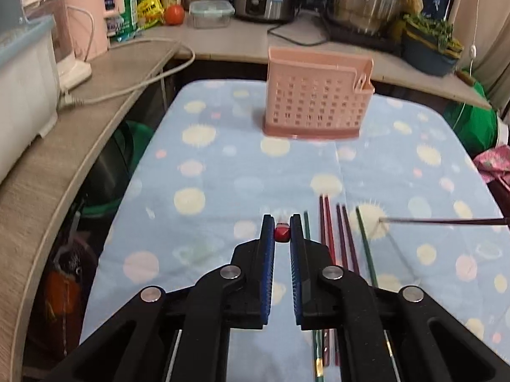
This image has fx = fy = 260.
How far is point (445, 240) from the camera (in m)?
0.335
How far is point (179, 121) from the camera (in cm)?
47.3
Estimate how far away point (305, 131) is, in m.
0.468
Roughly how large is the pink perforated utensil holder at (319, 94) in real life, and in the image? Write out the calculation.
Physical size ≈ 16.1 cm
Opposite edges: (317, 139), (322, 51)
Size in the image = sqrt((322 - 317)^2 + (139 - 51)^2) = 88 px
